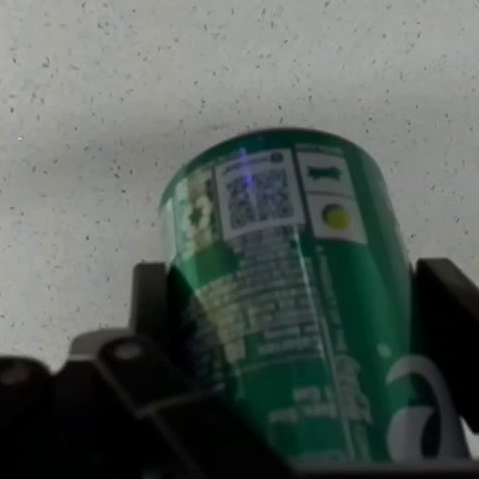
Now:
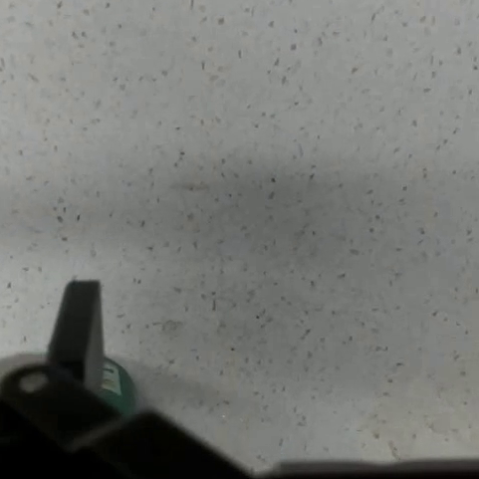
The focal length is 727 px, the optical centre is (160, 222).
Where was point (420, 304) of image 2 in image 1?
[419, 182]
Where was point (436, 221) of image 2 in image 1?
[418, 112]
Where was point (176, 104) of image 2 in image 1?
[190, 63]
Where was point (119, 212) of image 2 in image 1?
[163, 160]
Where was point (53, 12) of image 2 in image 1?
[79, 11]
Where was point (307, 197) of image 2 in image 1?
[309, 115]
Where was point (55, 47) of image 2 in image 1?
[86, 39]
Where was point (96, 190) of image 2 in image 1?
[141, 147]
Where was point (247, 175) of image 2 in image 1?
[258, 108]
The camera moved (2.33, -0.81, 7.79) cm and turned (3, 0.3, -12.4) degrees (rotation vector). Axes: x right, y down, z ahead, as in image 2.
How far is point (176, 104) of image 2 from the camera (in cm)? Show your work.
In image 1: (190, 63)
Lens distortion: small
Without the rotation = (190, 63) rotated by (-3, -0.3, 12.4) degrees = (215, 112)
Parallax in x = 215 − 176 = 39 px
Pixels from centre = 215 − 160 = 55 px
Depth = (focal length × move right − pixels from centre × move ahead) ÷ parallax = (727 × 2.33 − 55 × 7.79) ÷ 39 = (1693.91 − 428.45) ÷ 39 = 1265.46 ÷ 39 = 32.4 cm
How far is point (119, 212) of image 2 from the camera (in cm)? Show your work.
In image 1: (163, 160)
Lens distortion: small
Without the rotation = (163, 160) rotated by (-3, -0.3, 12.4) degrees = (168, 200)
Parallax in x = 168 − 119 = 49 px
Pixels from centre = 168 − 160 = 8 px
Depth = (focal length × move right − pixels from centre × move ahead) ÷ parallax = (727 × 2.33 − 8 × 7.79) ÷ 49 = (1693.91 − 62.32) ÷ 49 = 1631.59 ÷ 49 = 33.3 cm
